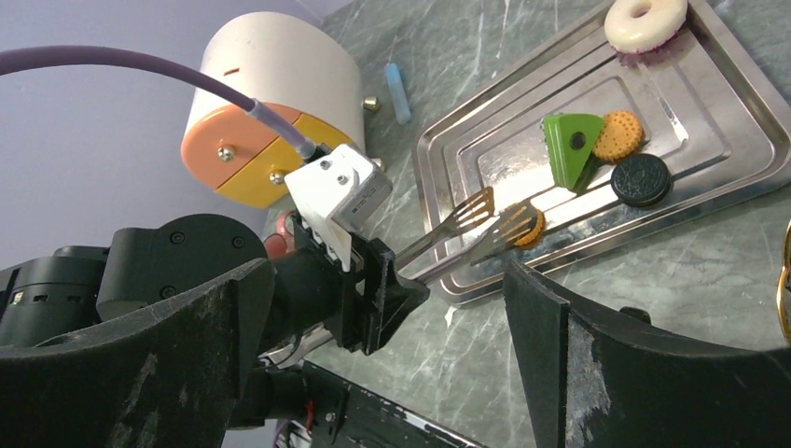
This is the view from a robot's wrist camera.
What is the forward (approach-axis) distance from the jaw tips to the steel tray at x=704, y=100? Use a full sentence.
Measured along the approach axis, the fingertips are short of the steel tray at x=704, y=100 by 22.6 centimetres.
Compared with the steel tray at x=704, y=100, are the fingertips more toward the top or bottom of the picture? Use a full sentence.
The fingertips are closer to the bottom edge than the steel tray at x=704, y=100.
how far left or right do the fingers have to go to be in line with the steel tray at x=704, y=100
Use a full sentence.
Laterally, the steel tray at x=704, y=100 lies away from the gripper tips by 26.8 centimetres right.
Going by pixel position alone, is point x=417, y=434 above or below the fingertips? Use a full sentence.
Point x=417, y=434 appears below the fingertips in the 2D image.
